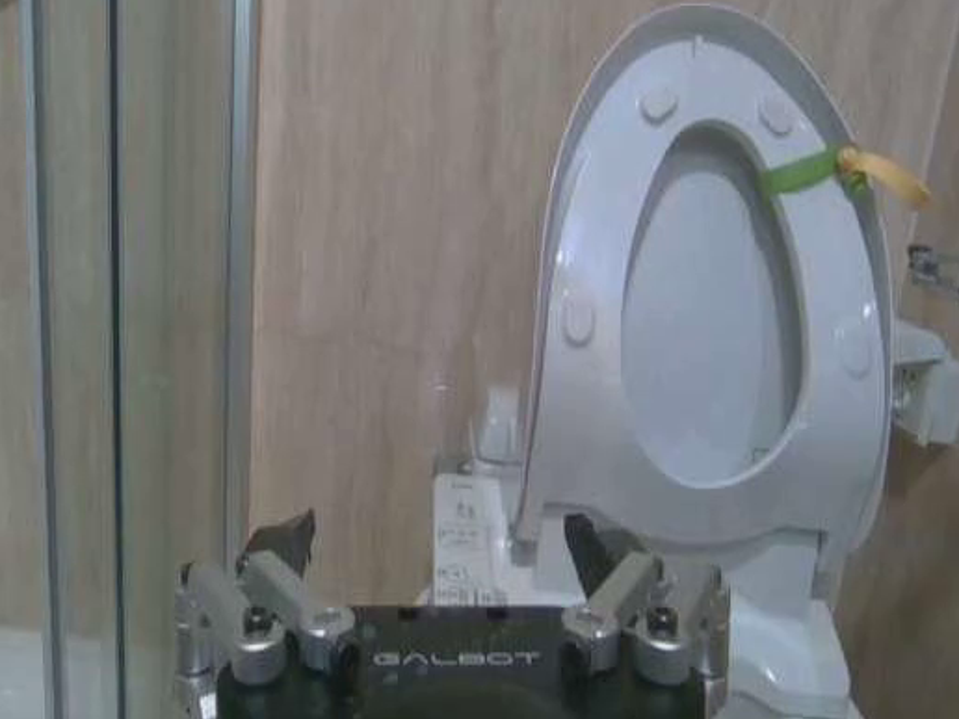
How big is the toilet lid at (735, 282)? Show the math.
Real span ≈ 37.7 cm
Endpoints: (541, 265), (889, 296)
Apparent span = √((889 − 541)² + (296 − 265)²) = 349 px
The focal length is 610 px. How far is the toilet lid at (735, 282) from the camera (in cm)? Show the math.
Depth = focal length × real span ÷ apparent span = 610 × 37.7 ÷ 349 = 65.9 cm
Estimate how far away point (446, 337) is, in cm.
101.6
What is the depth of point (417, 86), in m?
0.952
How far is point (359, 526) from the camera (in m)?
1.058
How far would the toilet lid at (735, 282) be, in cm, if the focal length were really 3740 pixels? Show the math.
Depth = focal length × real span ÷ apparent span = 3740 × 37.7 ÷ 349 = 404.0 cm
